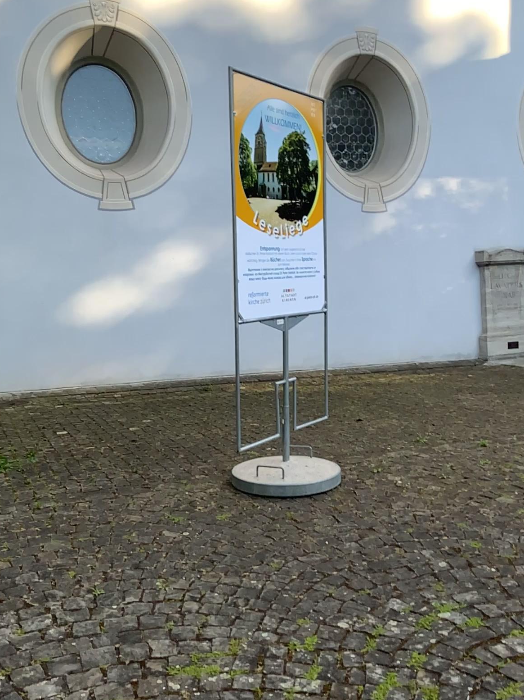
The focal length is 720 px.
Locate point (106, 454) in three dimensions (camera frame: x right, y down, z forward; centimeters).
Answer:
(-102, 68, 477)

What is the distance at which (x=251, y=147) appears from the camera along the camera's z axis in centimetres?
385

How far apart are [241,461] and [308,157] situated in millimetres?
1904

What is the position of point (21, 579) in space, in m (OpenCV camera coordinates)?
(-0.94, 0.90, 2.90)

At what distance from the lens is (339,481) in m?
4.10

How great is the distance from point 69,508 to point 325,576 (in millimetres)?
1472

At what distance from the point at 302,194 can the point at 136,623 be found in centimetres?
265

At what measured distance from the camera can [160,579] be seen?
289 cm

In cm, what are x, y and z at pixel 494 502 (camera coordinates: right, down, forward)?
(120, 78, 372)

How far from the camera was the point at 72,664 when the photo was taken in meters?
2.31

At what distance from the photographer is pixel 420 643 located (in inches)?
93.7

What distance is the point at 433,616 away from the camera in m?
2.56

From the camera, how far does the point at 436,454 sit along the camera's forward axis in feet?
15.1

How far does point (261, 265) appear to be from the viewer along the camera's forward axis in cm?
396

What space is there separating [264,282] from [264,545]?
1462 mm

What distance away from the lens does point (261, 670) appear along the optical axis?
89.0 inches
